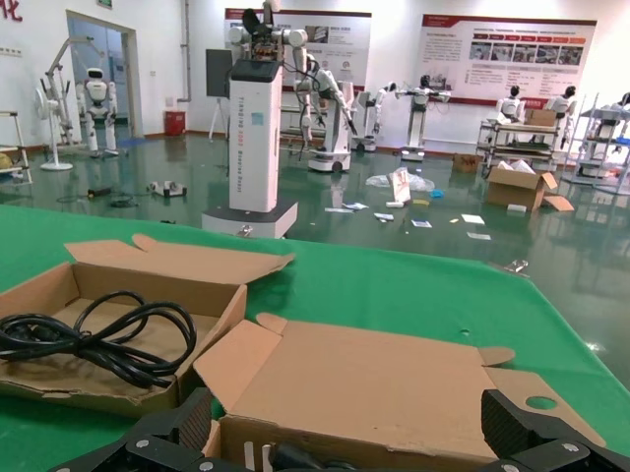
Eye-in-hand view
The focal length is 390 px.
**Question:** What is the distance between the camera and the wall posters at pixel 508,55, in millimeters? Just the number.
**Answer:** 6059

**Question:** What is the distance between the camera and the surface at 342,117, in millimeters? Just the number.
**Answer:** 5568

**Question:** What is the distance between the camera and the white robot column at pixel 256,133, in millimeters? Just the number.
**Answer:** 2500

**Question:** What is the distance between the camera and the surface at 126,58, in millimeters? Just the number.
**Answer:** 6154

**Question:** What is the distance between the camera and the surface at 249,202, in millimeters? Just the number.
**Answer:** 2649

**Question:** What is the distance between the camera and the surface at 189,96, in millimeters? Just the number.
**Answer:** 7138

